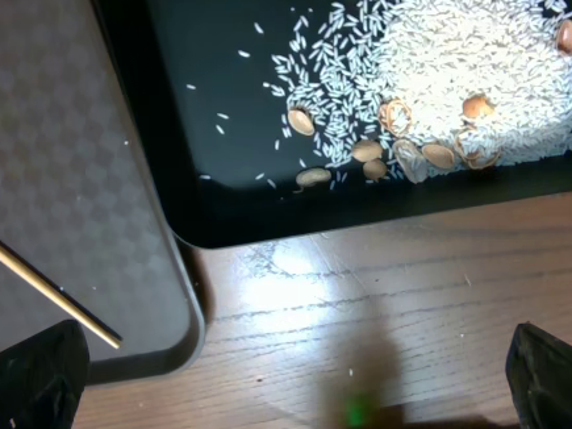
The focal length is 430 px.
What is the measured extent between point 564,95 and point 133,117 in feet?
0.789

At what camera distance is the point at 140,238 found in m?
0.292

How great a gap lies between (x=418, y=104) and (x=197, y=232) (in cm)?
14.9

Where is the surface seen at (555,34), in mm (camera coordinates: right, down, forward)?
(144, -96, 222)

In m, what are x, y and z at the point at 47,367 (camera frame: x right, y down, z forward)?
(-0.045, 0.029, 0.082)

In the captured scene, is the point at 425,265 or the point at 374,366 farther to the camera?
the point at 374,366

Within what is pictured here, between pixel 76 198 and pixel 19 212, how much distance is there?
0.046 m

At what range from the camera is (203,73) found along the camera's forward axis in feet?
0.818

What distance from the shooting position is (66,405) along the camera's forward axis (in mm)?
89

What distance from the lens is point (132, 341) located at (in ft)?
1.058

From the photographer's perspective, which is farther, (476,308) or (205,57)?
(476,308)

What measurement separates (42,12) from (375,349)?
30.3 cm

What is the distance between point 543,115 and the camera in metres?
0.235

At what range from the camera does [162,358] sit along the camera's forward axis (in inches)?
12.73

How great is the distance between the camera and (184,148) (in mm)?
264

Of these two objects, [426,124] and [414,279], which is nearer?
[426,124]

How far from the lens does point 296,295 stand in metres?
0.297

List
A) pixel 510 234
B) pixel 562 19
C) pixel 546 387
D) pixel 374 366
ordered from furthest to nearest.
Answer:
pixel 374 366 → pixel 510 234 → pixel 562 19 → pixel 546 387

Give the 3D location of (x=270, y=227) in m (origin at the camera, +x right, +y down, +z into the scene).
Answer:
(-0.009, 0.007, 0.254)

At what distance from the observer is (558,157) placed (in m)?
0.241

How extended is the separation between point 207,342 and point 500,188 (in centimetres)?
22.4

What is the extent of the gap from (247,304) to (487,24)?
0.747 feet

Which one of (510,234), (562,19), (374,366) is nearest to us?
(562,19)
